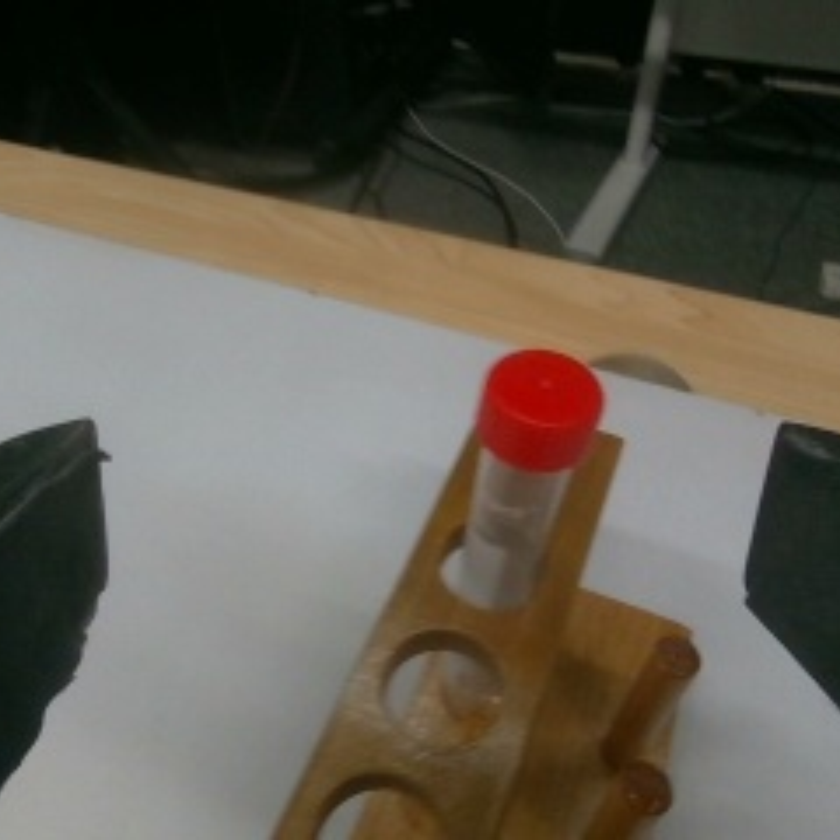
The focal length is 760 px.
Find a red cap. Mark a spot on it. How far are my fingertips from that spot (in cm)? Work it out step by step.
Where the fingertips would meet: at (408, 463), depth ≈ 11.2 cm
Red cap: at (544, 390), depth ≈ 12.9 cm
Ahead = object depth − fingertip depth = 12.9 − 11.2 = 1.7 cm
Right of the fingertips ≈ 2.4 cm
Down from the fingertips ≈ -1.1 cm
Total distance = √(ahead² + right² + down²) = √(1.7² + 2.4² + (-1.1)²) = 3.1 cm
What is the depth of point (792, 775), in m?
0.205
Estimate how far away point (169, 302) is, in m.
0.372
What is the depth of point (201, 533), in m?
0.275
